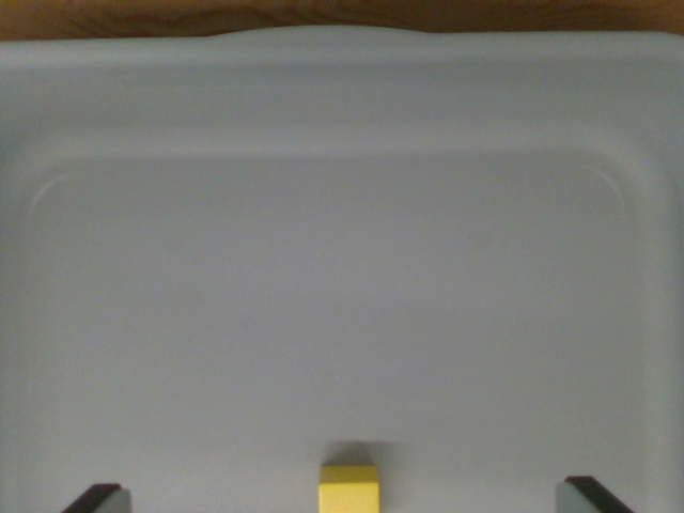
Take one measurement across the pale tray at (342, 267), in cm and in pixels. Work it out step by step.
Real size ≈ 32.8 cm
Edge pixels: (341, 28), (341, 457)
Size in the image = 457 − 28 = 429 px
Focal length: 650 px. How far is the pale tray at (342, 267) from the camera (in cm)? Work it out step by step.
Depth = focal length × real size / size in the image = 650 × 32.8 / 429 = 49.7 cm
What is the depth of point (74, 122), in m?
0.519
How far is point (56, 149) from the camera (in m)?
0.527
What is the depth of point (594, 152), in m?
0.533
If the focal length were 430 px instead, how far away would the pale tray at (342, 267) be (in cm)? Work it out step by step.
Depth = focal length × real size / size in the image = 430 × 32.8 / 429 = 32.9 cm
